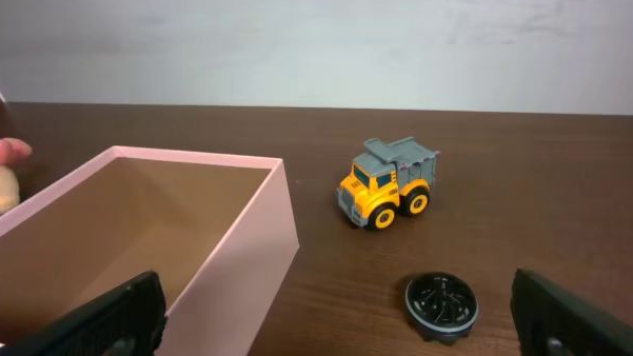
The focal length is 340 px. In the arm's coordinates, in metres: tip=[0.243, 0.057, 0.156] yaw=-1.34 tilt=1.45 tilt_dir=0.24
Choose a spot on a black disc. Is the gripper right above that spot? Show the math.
Black disc: at (440, 303)
Spot straight below the gripper: below the picture
Error right in the picture ~ 0.071 m
Error up in the picture ~ 0.099 m
Picture right, in the arm's axes = (cos(yaw), sin(yaw)) = (cos(-1.34), sin(-1.34)) = (0.229, -0.973)
Picture up, in the arm's axes = (-sin(yaw), cos(yaw)) = (0.973, 0.229)
Move = error right * picture right + error up * picture up = 0.071 * (0.229, -0.973) + 0.099 * (0.973, 0.229) = (0.113, -0.046) m
Target = tip + move = (0.243, 0.057) + (0.113, -0.046) = (0.356, 0.011) m
Distance to move = sqrt(0.113**2 + (-0.046)**2) = 0.122 m
Lined up (within 0.02 m)? 0.122 >= 0.02, so no
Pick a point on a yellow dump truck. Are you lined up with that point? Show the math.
Yellow dump truck: at (387, 182)
Spot straight below the gripper: below the picture
Error right in the picture ~ 0.047 m
Error up in the picture ~ 0.218 m
Picture right, in the arm's axes = (cos(yaw), sin(yaw)) = (cos(-1.34), sin(-1.34)) = (0.229, -0.973)
Picture up, in the arm's axes = (-sin(yaw), cos(yaw)) = (0.973, 0.229)
Move = error right * picture right + error up * picture up = 0.047 * (0.229, -0.973) + 0.218 * (0.973, 0.229) = (0.223, 0.004) m
Target = tip + move = (0.243, 0.057) + (0.223, 0.004) = (0.466, 0.061) m
Distance to move = sqrt(0.223**2 + 0.004**2) = 0.223 m
Lined up (within 0.02 m)? 0.223 >= 0.02, so no
